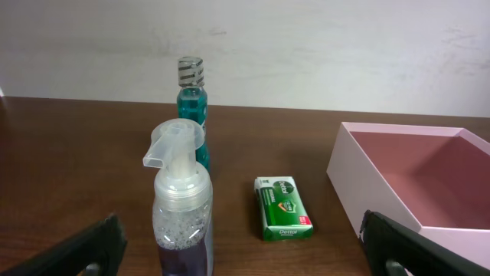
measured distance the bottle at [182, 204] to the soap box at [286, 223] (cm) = 15.7
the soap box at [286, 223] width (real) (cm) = 5.2
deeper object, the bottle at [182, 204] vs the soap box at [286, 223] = soap box
